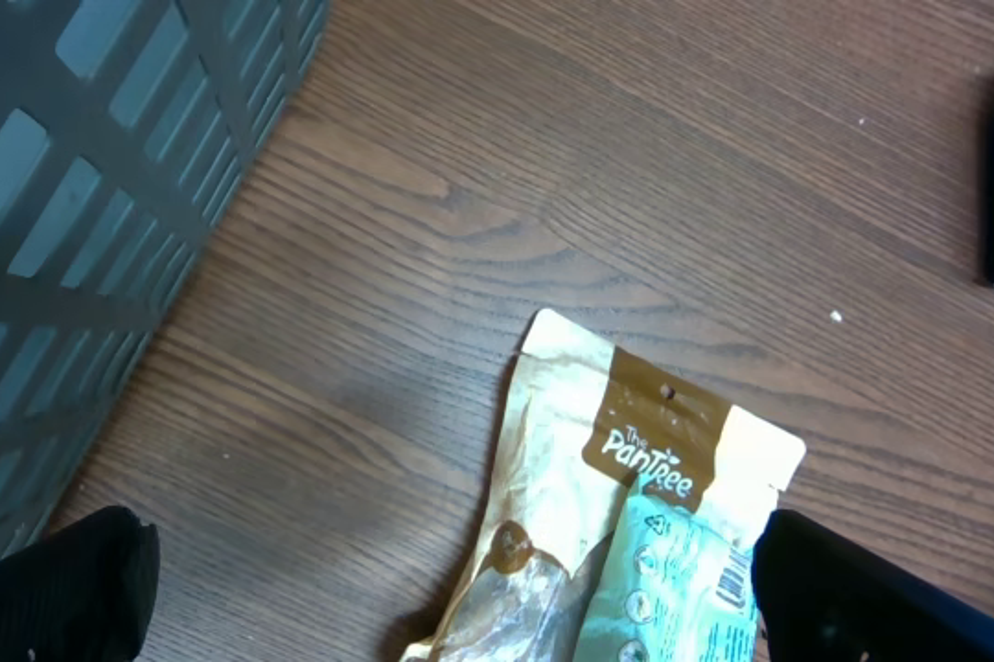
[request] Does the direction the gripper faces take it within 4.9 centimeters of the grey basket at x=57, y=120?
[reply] No
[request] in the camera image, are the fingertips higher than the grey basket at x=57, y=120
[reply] No.
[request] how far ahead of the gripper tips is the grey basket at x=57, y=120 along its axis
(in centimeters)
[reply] The forward offset of the grey basket at x=57, y=120 from the gripper's fingertips along the gripper's axis is 4.7 centimeters.
